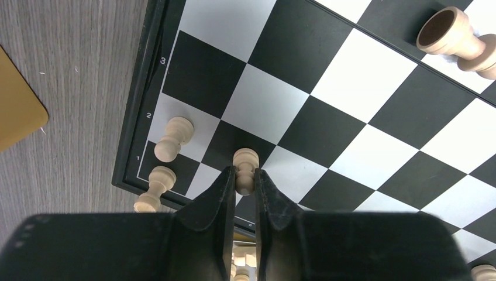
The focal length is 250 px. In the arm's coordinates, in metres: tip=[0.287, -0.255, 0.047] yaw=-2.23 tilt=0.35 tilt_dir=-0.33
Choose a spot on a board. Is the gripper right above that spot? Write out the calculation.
Board: at (327, 126)
Going straight down, the gripper lands at: (242, 172)
Gap right in the picture ≈ 0.046 m
Gap up in the picture ≈ 0.028 m
Picture right, in the arm's axes = (cos(yaw), sin(yaw)) = (cos(-2.23), sin(-2.23)) = (-0.612, -0.790)
Picture up, in the arm's axes = (-sin(yaw), cos(yaw)) = (0.790, -0.612)
Move = gap right * picture right + gap up * picture up = 0.046 * (-0.612, -0.790) + 0.028 * (0.790, -0.612) = (-0.006, -0.053) m
New position = tip + move = (0.287, -0.255) + (-0.006, -0.053) = (0.281, -0.308) m
Length of the move = sqrt((-0.006)^2 + (-0.053)^2) = 0.053 m
Lined up (within 0.02 m)? 0.053 >= 0.02, so no
